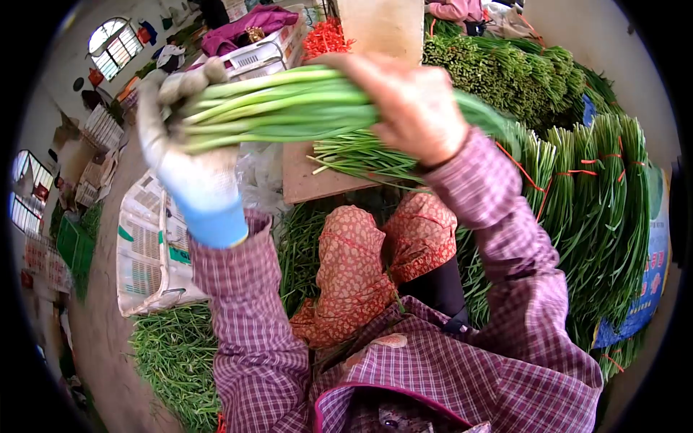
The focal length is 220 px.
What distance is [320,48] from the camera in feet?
1.776

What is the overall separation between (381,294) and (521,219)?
324 mm

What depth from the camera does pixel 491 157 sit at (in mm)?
169

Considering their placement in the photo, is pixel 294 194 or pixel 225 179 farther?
pixel 294 194

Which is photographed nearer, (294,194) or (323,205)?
(294,194)

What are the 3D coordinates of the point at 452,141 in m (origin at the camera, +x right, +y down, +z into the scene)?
(0.087, -0.059, 0.164)

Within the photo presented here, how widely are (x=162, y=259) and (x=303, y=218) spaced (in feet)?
1.863

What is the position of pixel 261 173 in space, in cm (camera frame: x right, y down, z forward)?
(-35.2, -15.2, 83.8)

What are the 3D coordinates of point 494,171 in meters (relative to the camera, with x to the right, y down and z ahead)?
(0.136, -0.037, 0.172)

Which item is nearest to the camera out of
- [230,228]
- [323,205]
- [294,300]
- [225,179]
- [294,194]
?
[225,179]

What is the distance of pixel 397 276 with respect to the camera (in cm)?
51.6

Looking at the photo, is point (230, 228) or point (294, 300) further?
point (294, 300)

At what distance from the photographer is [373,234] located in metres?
0.468

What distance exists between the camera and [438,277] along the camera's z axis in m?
0.436

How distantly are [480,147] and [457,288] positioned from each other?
0.385 m

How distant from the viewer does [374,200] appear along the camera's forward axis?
87.2cm

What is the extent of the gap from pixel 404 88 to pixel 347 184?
38.4cm

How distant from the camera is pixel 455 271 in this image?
1.471 feet

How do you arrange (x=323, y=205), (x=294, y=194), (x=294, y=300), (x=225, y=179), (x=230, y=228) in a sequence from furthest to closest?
1. (x=323, y=205)
2. (x=294, y=300)
3. (x=294, y=194)
4. (x=230, y=228)
5. (x=225, y=179)

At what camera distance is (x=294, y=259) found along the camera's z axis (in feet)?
2.359

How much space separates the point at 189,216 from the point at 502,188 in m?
0.288

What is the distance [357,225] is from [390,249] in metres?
0.149

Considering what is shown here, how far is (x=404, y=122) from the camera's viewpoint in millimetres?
157
